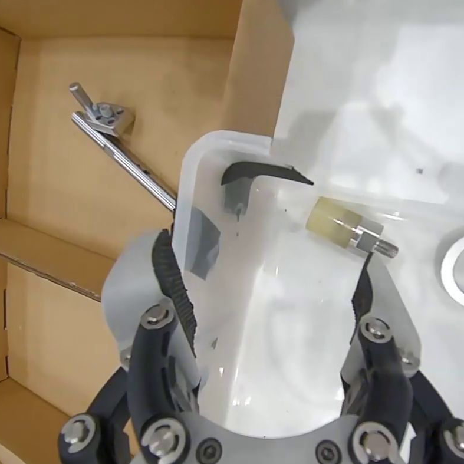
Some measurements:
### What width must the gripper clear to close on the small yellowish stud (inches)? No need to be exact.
1

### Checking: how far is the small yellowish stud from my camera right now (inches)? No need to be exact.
7

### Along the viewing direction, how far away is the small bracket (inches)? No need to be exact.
9

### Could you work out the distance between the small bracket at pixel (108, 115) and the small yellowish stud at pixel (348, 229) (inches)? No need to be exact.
9

